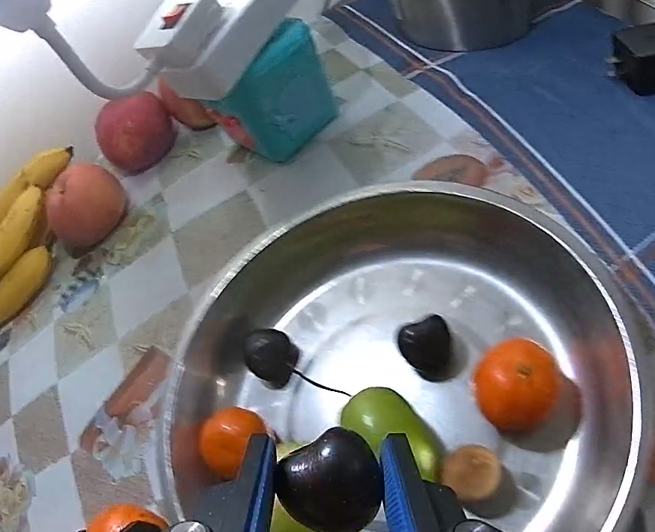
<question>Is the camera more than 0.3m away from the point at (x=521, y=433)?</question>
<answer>no</answer>
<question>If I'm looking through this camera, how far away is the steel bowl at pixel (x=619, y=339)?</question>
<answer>0.162m</answer>
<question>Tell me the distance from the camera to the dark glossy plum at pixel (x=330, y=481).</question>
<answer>0.100m</answer>
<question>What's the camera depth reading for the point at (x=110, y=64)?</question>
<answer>0.390m</answer>
